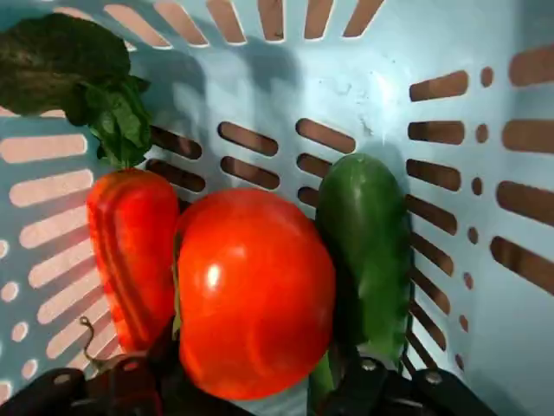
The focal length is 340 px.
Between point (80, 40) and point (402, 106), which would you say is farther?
point (402, 106)

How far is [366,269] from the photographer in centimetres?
14.2

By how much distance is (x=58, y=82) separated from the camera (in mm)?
129

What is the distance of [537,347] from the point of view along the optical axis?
0.083 metres

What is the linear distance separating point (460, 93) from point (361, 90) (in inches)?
2.62

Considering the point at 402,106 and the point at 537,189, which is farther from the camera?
the point at 402,106

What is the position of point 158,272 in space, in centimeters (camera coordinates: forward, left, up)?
(15.9, 5.7, -3.0)

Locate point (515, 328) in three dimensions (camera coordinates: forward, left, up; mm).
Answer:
(89, -64, -32)

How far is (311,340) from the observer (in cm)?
12.7

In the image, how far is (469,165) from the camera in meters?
0.105

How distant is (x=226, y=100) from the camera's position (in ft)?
0.574

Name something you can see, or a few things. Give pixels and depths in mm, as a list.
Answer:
- tomato [255,290]: 118 mm
- long green vegetable [363,235]: 141 mm
- red pepper [131,251]: 154 mm

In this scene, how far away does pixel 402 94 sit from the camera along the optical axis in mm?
148

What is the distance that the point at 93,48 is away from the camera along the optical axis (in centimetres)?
13.0

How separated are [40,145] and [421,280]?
0.174 meters

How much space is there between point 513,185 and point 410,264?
0.257 ft

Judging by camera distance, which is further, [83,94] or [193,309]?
[83,94]
